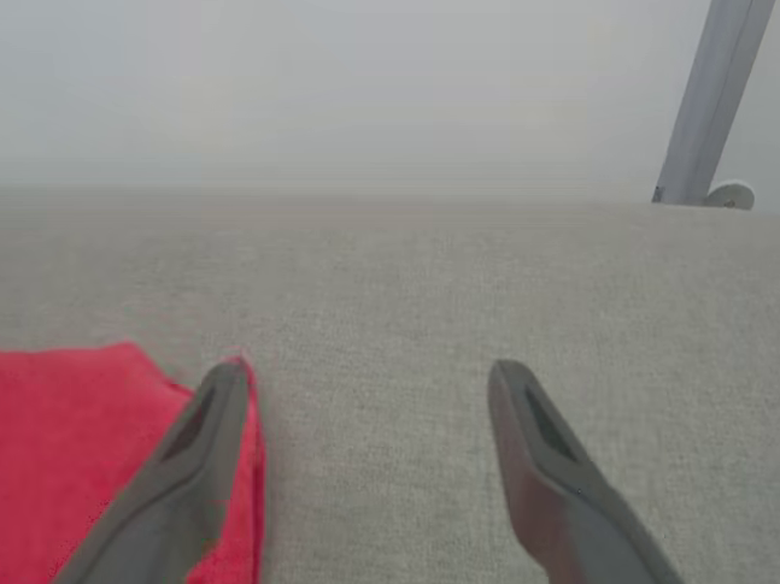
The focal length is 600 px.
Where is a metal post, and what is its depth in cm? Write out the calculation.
Location: (729, 27)
Edge pixels: (707, 13), (764, 31)
Apparent size = √((764 − 707)² + (31 − 13)²) = 60 px
Physical size ≈ 5.0 cm
Depth = focal length × physical size / apparent size = 600 × 5.0 / 60 = 50.0 cm
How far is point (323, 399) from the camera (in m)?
0.247
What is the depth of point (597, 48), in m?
0.481
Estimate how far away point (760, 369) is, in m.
0.254
